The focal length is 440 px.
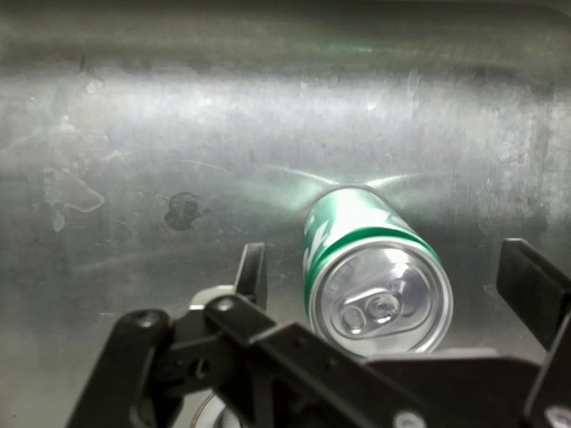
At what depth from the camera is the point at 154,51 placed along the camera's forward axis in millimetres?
234

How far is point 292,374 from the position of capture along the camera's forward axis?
0.276 feet

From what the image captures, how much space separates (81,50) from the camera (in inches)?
9.08

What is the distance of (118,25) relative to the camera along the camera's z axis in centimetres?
22.8

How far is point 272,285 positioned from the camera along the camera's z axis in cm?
26.6

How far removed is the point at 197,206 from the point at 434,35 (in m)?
0.162

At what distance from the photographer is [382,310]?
0.173 metres

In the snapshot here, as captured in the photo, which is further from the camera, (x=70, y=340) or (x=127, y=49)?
(x=70, y=340)

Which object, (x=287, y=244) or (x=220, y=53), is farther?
(x=287, y=244)

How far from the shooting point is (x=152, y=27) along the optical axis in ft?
0.754

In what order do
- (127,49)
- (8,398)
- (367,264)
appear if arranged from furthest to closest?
(8,398) → (127,49) → (367,264)

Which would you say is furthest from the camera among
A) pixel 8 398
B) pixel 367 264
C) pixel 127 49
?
pixel 8 398

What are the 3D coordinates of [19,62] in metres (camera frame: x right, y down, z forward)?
(-0.136, -0.077, 0.228)

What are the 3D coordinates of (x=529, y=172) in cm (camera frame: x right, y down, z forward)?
(14.2, -2.4, 25.0)

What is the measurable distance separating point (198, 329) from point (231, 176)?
0.146 meters

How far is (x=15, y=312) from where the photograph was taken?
0.253 m

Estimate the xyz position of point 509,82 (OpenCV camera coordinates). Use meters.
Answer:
(0.125, -0.074, 0.240)

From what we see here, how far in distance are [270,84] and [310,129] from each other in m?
0.033

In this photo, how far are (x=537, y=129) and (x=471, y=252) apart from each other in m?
0.080

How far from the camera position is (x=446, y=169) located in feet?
0.822

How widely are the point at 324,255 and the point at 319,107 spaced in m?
0.101

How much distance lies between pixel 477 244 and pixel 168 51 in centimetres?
20.8
